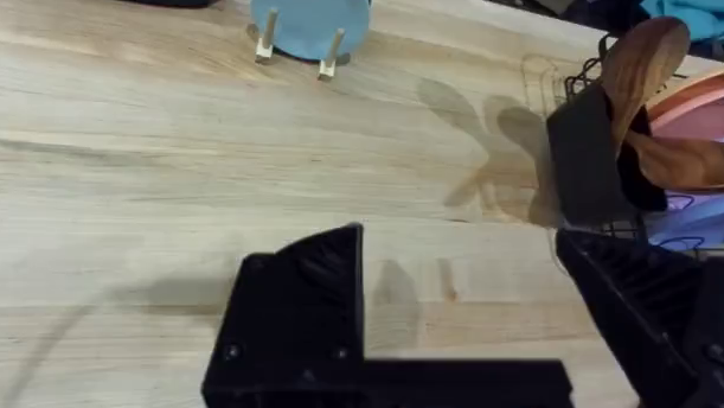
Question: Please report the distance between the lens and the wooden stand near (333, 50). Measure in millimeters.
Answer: 450 mm.

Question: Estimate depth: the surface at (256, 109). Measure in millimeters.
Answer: 451 mm.

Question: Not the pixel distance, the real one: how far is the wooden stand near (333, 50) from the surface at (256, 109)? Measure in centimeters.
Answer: 10.1 cm.

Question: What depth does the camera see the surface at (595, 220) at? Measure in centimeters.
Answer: 47.4 cm.

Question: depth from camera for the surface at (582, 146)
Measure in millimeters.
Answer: 475 mm.

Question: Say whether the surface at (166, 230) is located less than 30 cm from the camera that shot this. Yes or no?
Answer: No.

